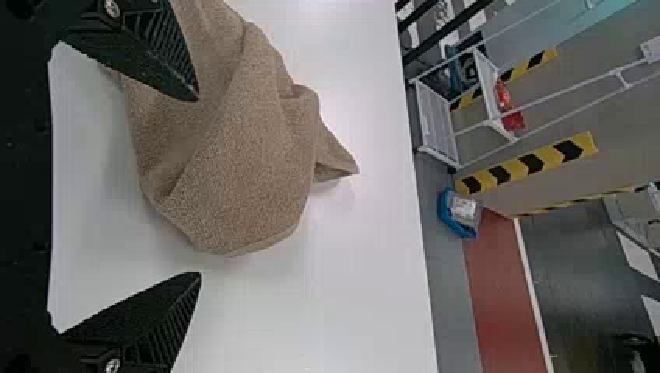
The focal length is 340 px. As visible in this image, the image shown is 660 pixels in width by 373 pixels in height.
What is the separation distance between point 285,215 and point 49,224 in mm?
187

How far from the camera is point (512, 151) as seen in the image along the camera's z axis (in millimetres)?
2037

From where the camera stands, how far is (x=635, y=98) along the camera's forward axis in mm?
1625

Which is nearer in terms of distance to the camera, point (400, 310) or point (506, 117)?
point (400, 310)

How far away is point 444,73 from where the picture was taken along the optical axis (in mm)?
2682

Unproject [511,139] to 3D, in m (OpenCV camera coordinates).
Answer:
(1.010, -0.264, 1.927)

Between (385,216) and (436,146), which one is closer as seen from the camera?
(385,216)

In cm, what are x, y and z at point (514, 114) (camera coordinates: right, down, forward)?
(101.5, -40.2, 190.2)

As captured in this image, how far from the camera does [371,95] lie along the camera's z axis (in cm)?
51.6

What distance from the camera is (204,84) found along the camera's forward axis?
0.944ft

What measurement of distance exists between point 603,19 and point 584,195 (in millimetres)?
1083

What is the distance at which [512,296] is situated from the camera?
2325mm

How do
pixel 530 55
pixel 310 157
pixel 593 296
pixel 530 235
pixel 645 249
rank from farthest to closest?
pixel 645 249
pixel 593 296
pixel 530 235
pixel 530 55
pixel 310 157

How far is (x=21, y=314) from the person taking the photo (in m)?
0.092

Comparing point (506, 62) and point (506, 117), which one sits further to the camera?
point (506, 62)

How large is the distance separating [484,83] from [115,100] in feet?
6.597

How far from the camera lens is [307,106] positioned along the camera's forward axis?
315 millimetres

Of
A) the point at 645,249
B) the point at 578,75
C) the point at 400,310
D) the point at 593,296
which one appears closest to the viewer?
the point at 400,310

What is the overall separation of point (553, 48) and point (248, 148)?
7.795 feet

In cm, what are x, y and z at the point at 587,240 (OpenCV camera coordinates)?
(302.1, 66.0, 400.5)

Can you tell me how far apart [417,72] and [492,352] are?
6.209ft

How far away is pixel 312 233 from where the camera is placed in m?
0.356

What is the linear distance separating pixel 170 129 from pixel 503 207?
259.4cm
